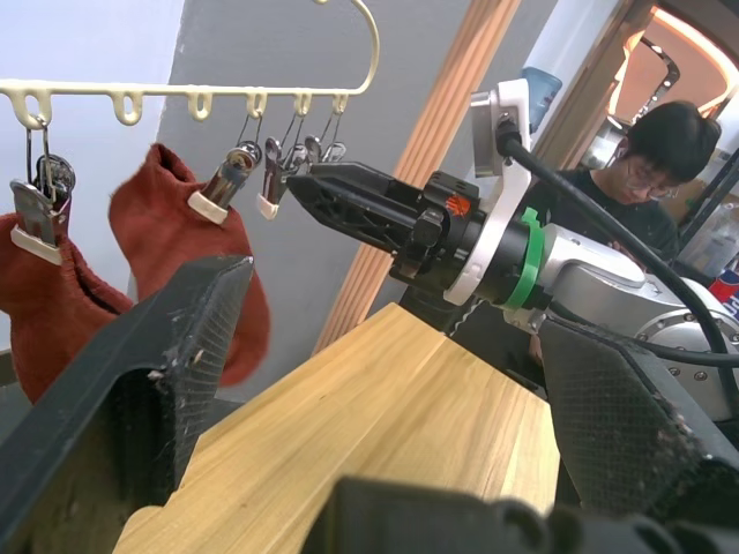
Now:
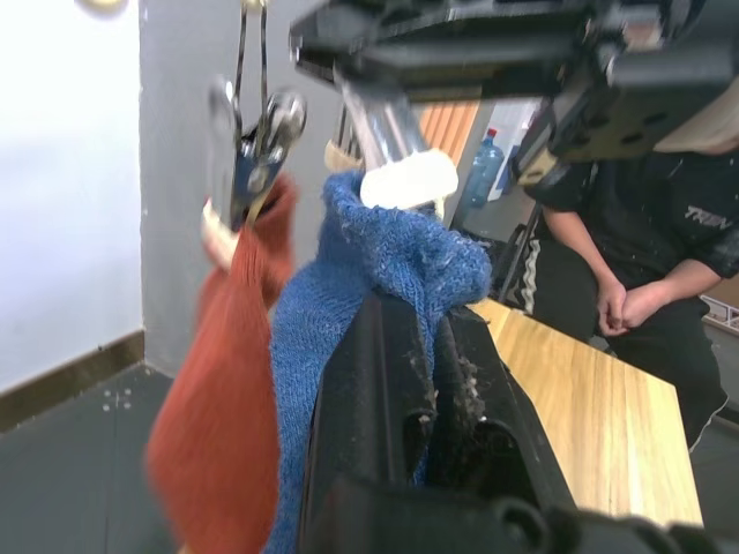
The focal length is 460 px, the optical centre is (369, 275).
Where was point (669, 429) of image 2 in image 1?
[548, 441]
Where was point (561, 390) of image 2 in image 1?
[474, 402]
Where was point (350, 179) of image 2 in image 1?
moved
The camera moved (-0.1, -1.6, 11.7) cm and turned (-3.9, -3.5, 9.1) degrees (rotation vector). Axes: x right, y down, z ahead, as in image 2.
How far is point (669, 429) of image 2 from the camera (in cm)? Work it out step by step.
Same point in image 1: (548, 441)
Lens distortion: small
Without the rotation = (548, 441) rotated by (3.9, 3.5, -9.1) degrees = (599, 378)
Parallax in x = 599 − 669 = -70 px
Pixels from centre = 599 − 369 = 230 px
Depth = (focal length × move right − pixels from centre × move ahead) ÷ parallax = (460 × (-0.1) − 230 × 11.7) ÷ (-70) = (-46 − 2691) ÷ (-70) = -2737 ÷ (-70) = 39.1 cm
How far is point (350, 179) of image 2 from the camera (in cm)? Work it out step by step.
Same point in image 1: it moved, so can't triangulate
Estimated depth ≈ 10.4 cm
